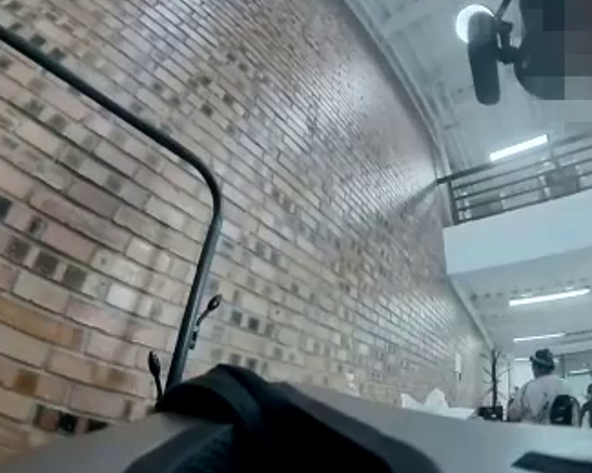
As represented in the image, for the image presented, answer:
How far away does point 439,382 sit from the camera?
7.756ft

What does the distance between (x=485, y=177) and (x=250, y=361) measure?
4453mm

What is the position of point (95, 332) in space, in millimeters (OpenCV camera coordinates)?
(-448, 217, 508)

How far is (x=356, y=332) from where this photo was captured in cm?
133.0

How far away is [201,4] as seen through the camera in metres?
1.012

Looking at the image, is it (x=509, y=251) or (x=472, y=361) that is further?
(x=472, y=361)

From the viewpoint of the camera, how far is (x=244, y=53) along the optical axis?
1165mm

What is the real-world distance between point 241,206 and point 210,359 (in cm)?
50.9

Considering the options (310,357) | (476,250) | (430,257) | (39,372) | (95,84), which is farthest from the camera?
(476,250)

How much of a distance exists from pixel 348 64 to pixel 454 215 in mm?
2748

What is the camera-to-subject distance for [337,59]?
2142 millimetres

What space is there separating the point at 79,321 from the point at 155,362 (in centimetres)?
25.9

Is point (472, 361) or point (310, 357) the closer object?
point (310, 357)

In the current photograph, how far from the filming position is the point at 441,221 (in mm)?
3713

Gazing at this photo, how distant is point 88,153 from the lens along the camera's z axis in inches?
22.56

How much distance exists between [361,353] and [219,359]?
852mm

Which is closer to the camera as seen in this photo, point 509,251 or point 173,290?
point 173,290

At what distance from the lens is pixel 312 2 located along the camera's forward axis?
85.74 inches

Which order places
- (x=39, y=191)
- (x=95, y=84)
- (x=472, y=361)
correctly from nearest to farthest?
(x=39, y=191)
(x=95, y=84)
(x=472, y=361)

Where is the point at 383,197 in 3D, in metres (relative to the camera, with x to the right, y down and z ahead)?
(0.660, -0.295, 2.036)

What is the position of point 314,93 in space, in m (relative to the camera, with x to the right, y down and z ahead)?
(0.122, -0.883, 1.596)

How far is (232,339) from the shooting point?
31.05 inches

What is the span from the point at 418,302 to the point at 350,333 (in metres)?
1.164
